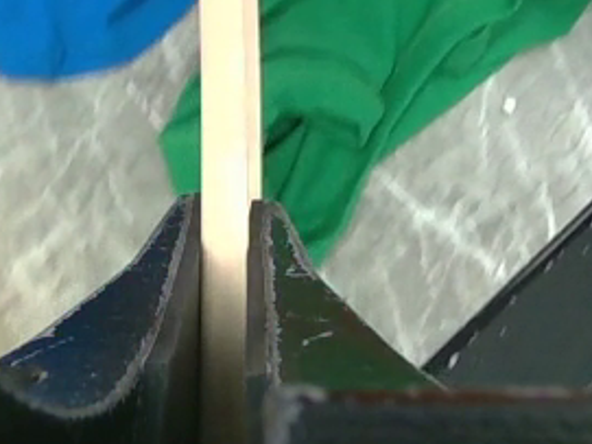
The distance from the camera to point x=433, y=344 is 0.464 m.
Checking point x=558, y=79 against point x=151, y=33, the farther from the camera turns out to be point x=558, y=79.
The depth of point x=494, y=267 is 0.481 m.
